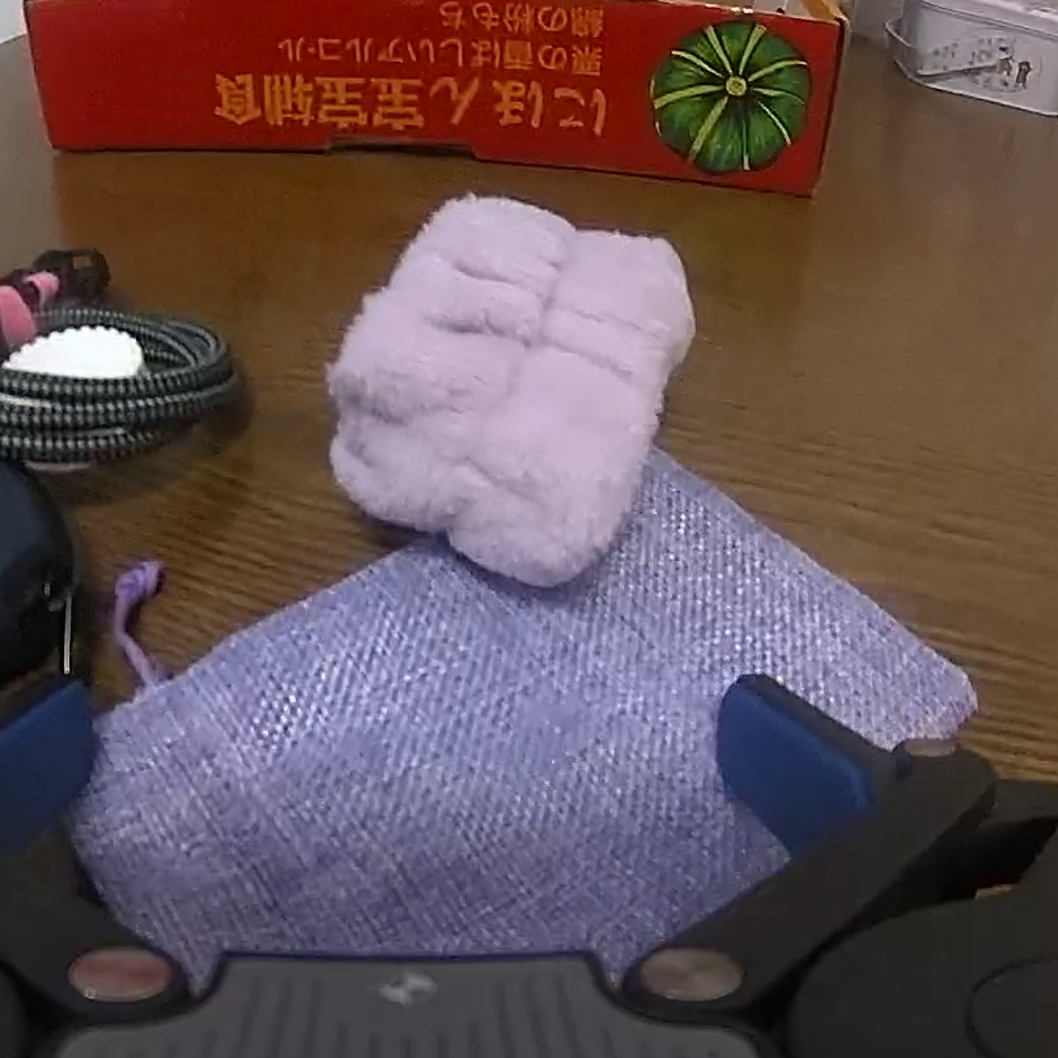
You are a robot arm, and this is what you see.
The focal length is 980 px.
The real width of the lilac plush towel near (498,386) is roughly 5.8 centimeters.
The picture puts the cardboard box near (259,38) at a depth of 34.7 centimeters.
